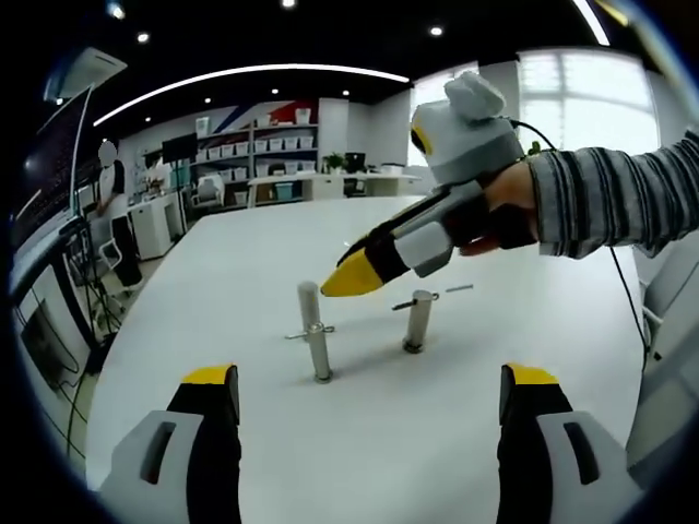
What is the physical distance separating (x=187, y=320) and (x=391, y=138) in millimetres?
5311

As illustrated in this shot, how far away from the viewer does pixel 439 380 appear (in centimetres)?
19.1

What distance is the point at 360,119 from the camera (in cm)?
495.4

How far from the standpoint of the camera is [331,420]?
0.15 meters

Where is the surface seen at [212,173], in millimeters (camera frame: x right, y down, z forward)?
(-3336, -2091, 4011)

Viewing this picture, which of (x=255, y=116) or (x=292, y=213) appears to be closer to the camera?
(x=292, y=213)

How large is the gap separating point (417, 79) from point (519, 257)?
4753 millimetres

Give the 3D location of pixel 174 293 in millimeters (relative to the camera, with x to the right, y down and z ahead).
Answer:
(-323, 43, 296)

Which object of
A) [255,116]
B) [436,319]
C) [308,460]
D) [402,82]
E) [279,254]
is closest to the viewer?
[308,460]

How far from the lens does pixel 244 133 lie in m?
4.01

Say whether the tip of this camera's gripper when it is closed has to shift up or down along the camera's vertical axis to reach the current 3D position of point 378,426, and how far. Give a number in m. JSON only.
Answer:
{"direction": "down", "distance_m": 0.066}

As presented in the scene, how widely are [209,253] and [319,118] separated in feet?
17.72

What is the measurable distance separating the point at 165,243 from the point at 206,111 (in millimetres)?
3700

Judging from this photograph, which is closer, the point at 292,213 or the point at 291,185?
the point at 292,213

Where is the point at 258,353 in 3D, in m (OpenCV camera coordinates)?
(-0.111, 0.090, 0.214)

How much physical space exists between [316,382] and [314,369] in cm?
1.6

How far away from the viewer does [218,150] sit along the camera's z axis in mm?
3789

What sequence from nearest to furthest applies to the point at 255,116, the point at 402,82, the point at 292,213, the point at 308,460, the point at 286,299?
1. the point at 308,460
2. the point at 286,299
3. the point at 292,213
4. the point at 402,82
5. the point at 255,116

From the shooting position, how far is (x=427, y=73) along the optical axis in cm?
308.1

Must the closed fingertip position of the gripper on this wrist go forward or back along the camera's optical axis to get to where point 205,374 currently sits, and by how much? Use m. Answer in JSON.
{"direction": "back", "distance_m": 0.037}

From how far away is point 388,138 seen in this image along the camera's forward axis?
4.68 meters

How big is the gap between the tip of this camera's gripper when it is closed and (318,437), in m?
0.08

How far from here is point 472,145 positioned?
0.12 metres

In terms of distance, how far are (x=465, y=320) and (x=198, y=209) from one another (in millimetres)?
4899

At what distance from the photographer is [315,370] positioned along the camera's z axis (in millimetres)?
187

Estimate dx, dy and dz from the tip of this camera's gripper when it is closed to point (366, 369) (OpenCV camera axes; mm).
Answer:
(-1, 39, 90)

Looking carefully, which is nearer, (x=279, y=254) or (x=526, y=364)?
(x=526, y=364)
